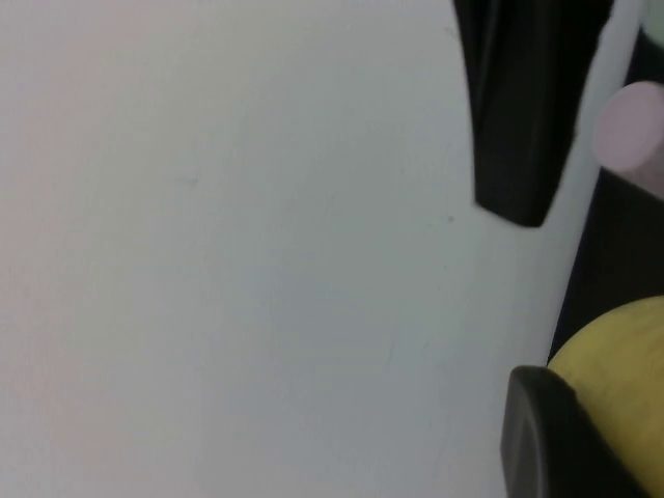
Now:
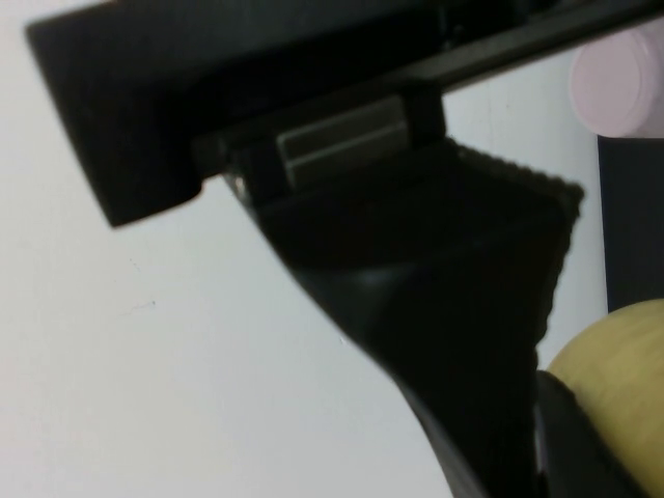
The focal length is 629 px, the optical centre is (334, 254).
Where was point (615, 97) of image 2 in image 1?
[625, 139]
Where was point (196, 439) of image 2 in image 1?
[182, 317]
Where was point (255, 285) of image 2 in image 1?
[278, 208]
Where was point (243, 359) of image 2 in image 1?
[245, 266]
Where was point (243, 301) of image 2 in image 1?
[264, 217]
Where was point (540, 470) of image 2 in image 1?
on the gripper
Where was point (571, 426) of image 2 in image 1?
on the gripper
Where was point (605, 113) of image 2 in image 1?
[612, 150]
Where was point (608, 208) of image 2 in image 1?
[579, 267]
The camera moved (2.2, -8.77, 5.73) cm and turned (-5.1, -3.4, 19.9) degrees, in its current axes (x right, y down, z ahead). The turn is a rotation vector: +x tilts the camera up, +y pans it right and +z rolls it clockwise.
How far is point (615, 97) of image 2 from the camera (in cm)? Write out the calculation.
In image 1: (625, 139)
Lens distortion: small
Corrected for the turn = (625, 139) rotated by (5.1, 3.4, -19.9) degrees = (609, -28)
Shift in y = -28 - 97 = -125 px
Pixels from centre = -28 - 254 = -282 px
Depth = (focal length * move down - pixels from centre * move ahead) / shift = (629 * (-8.77) - (-282) * 5.73) / (-125) = (-5516.33 - (-1615.86)) / (-125) = -3900.47 / (-125) = 31.2 cm
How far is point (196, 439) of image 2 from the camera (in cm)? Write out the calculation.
In image 1: (182, 317)
Lens distortion: small
Corrected for the turn = (182, 317) rotated by (5.1, 3.4, -19.9) degrees = (242, 302)
Shift in y = 302 - 439 = -137 px
Pixels from centre = 302 - 254 = 48 px
Depth = (focal length * move down - pixels from centre * move ahead) / shift = (629 * (-8.77) - 48 * 5.73) / (-137) = (-5516.33 - 275.04) / (-137) = -5791.37 / (-137) = 42.3 cm
